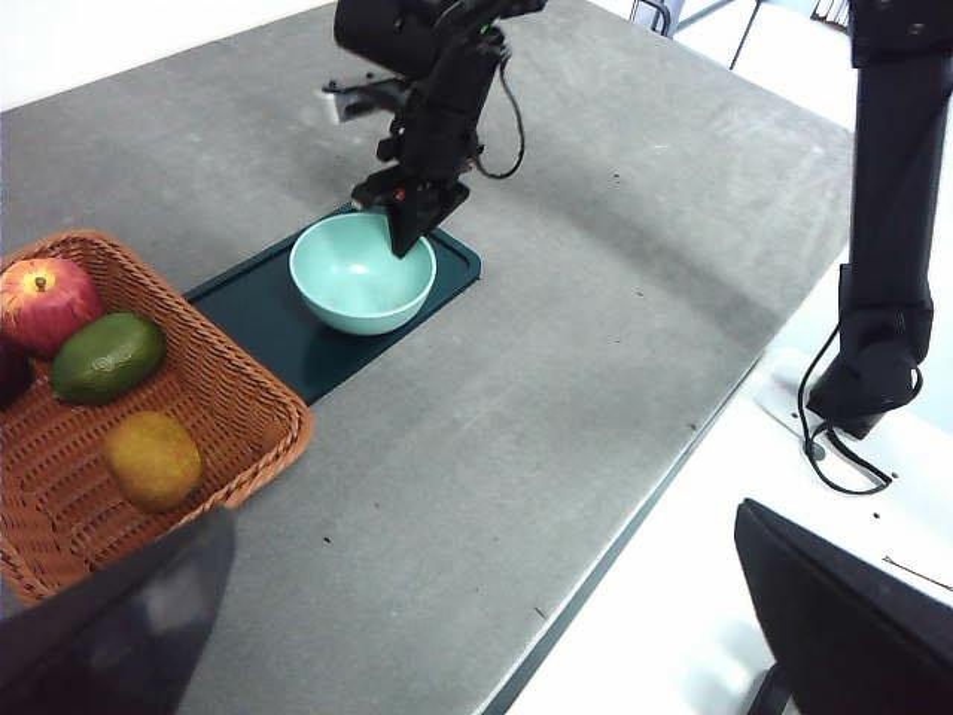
How much lateral travel brings the tool tip in line with the wicker basket at pixel x=67, y=522, in millimeters?
left by 285

fingertips to the wicker basket at pixel x=67, y=522, forward component along the gripper's pointing direction only, in millimeters? Number only.
287

How far is the wicker basket at pixel x=67, y=522 displaced vertically from the end effector's aim, in the end effector frame, in millimeters?
down by 194

